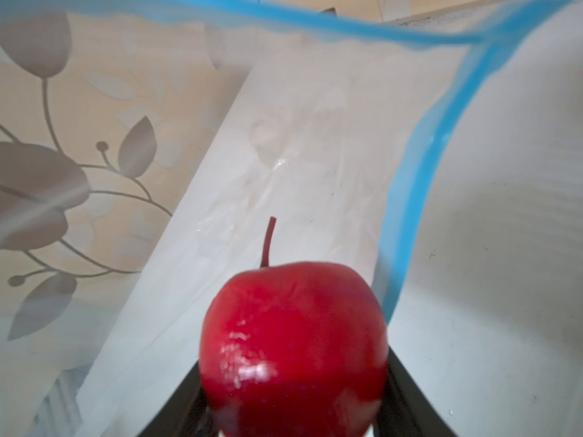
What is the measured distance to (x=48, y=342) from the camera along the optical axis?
0.44 metres

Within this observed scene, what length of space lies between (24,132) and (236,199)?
313 mm

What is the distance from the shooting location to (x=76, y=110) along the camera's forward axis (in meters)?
0.40

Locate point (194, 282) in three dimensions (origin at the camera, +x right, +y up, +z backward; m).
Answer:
(-0.146, -0.092, -0.378)

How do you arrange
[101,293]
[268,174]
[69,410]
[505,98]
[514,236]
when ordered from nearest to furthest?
1. [514,236]
2. [505,98]
3. [268,174]
4. [69,410]
5. [101,293]

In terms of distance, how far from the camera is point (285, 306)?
66 millimetres

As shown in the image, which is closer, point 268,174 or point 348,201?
point 348,201

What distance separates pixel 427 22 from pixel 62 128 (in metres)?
0.57

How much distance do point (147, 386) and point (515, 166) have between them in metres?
0.50

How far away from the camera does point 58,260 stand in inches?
16.73

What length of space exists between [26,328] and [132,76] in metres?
0.43

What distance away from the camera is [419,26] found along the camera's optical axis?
34.1 centimetres

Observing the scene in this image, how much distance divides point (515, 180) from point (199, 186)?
0.46 meters

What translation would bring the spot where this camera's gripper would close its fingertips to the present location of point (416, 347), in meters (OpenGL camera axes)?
(0.105, -0.055, -0.113)

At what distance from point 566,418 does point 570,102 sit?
23.9cm

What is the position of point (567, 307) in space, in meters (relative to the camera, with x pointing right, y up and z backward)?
(0.196, -0.059, -0.171)

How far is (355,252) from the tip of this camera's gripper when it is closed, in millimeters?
185

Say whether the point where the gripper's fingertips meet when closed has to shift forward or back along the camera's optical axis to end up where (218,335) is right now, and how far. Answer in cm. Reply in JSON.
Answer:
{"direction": "back", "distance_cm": 2.7}

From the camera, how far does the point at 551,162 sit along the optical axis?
0.674 ft

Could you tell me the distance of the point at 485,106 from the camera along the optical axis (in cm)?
25.1

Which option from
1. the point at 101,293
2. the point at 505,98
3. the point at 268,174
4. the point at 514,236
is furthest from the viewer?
the point at 101,293

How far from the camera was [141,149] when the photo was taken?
48.1cm

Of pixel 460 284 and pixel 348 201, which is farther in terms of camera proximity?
pixel 348 201

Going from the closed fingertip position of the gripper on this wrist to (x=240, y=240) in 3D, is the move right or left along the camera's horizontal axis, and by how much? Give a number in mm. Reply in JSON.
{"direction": "left", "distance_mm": 75}

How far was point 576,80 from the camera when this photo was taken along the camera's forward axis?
21.8 centimetres

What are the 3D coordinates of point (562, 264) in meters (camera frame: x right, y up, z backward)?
(0.203, -0.033, -0.180)

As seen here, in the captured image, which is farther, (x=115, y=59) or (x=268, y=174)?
(x=115, y=59)
